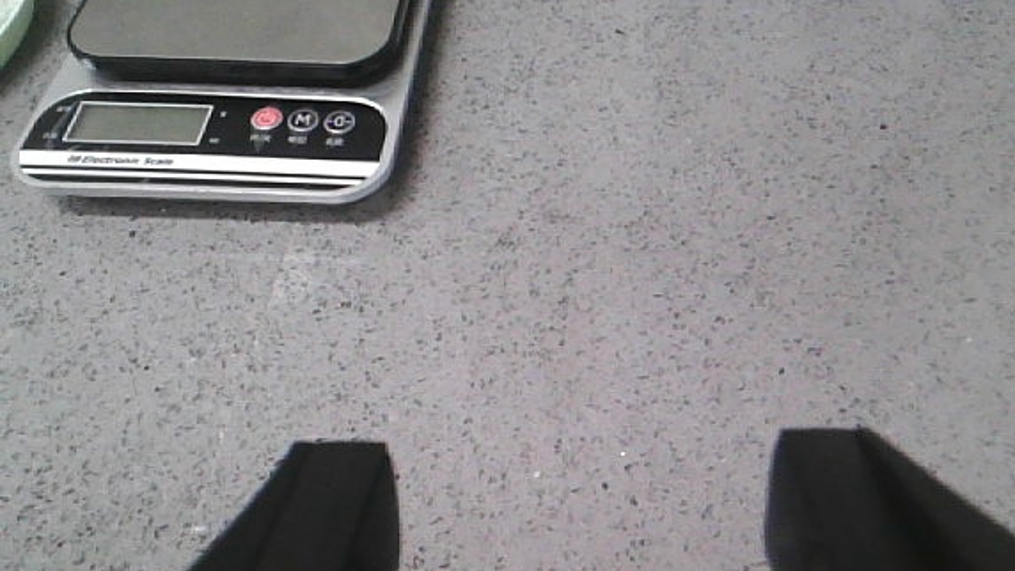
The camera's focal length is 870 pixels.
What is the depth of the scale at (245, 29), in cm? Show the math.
Real size: about 14.2 cm
Edge pixels: (70, 27), (422, 39)
Apparent size = sqrt((422 - 70)^2 + (39 - 27)^2) = 352 px
Depth = focal length * real size / apparent size = 870 * 14.2 / 352 = 35.1 cm
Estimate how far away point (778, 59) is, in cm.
40.2
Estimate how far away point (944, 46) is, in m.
0.406
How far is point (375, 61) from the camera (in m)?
0.355
